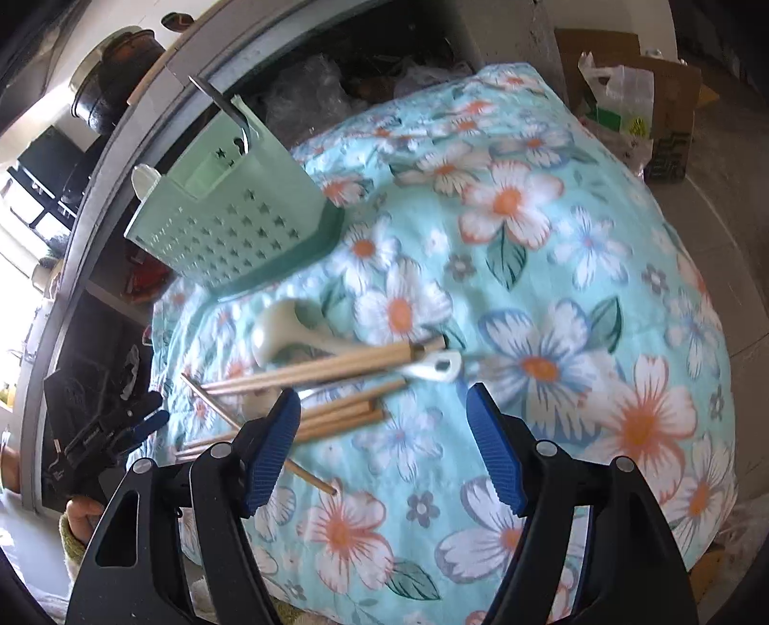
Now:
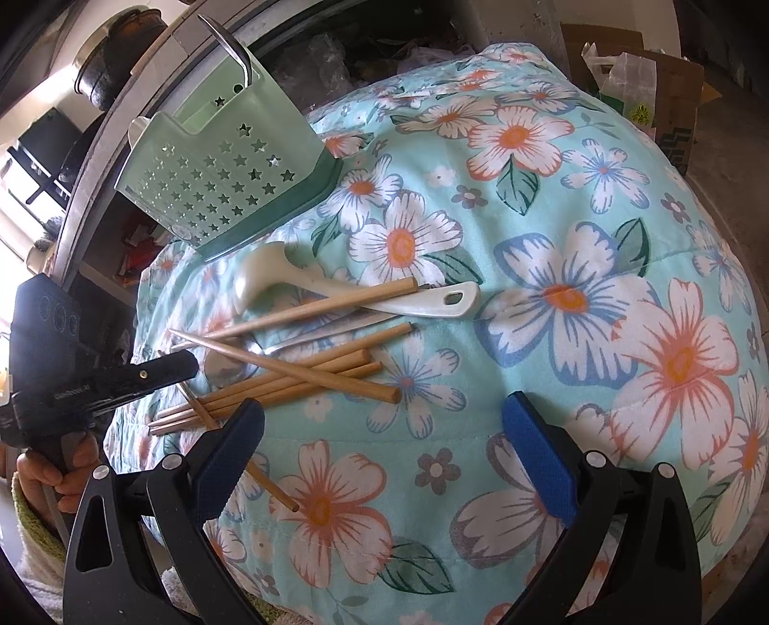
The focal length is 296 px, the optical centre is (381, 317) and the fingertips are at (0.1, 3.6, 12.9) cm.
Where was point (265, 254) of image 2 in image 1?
[279, 314]
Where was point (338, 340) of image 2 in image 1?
[346, 392]
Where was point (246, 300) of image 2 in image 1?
[265, 354]
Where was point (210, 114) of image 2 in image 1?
[213, 172]
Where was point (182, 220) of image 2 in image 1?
[194, 267]
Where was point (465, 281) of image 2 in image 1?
[453, 350]
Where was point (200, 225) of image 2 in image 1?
[212, 273]
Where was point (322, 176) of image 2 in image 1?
[325, 231]
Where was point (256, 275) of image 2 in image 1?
[274, 334]
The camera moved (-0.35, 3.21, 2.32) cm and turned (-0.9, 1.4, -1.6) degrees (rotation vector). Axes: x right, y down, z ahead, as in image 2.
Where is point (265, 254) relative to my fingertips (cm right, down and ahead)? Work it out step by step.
Match in image 1: (279, 314)
Lens distortion: too large to triangulate
Estimated depth ≈ 16.9 cm
Right of the camera ≈ -7.1 cm
Down from the camera ≈ -3.9 cm
From the fingertips = (right, down, depth) - fingertips = (-7.1, -3.9, 16.9) - (0.1, 3.6, 12.9) = (-7.2, -7.5, 4.0) cm
Is that point where the fingertips would close? no
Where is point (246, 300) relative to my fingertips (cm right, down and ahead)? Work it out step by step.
Match in image 1: (265, 354)
Lens distortion: too large to triangulate
Estimated depth ≈ 17.3 cm
Right of the camera ≈ -8.5 cm
Down from the camera ≈ -1.1 cm
From the fingertips = (right, down, depth) - fingertips = (-8.5, -1.1, 17.3) - (0.1, 3.6, 12.9) = (-8.6, -4.7, 4.4) cm
Is that point where the fingertips would close? no
